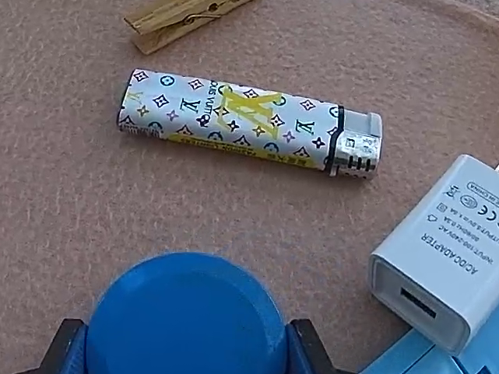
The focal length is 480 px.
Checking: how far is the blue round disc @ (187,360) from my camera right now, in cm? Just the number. 10.8
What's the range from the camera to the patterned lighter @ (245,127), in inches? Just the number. 5.6
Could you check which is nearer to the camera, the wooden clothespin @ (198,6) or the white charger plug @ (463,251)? white charger plug
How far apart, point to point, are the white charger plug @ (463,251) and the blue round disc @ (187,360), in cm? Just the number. 7.4
